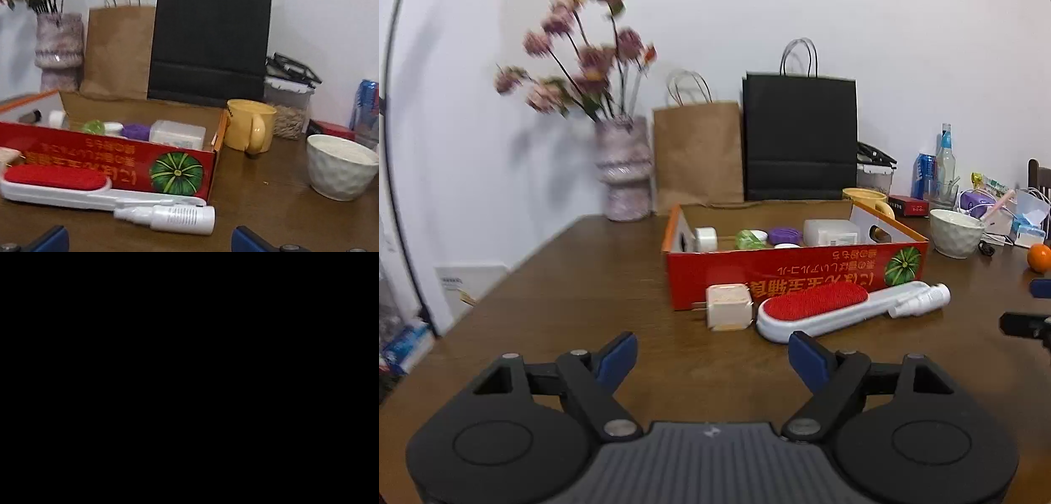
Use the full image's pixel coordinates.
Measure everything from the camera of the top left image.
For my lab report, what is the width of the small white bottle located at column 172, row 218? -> The true width of the small white bottle located at column 172, row 218 is 2.5 cm.
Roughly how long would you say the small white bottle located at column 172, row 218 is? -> The true length of the small white bottle located at column 172, row 218, not its pixel size, is 9.9 cm.
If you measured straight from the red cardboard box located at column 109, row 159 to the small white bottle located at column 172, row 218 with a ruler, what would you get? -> Straight-line distance, the red cardboard box located at column 109, row 159 to the small white bottle located at column 172, row 218: 10.7 cm.
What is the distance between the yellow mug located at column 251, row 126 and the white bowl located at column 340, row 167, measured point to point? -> distance from the yellow mug located at column 251, row 126 to the white bowl located at column 340, row 167 is roughly 19.0 cm
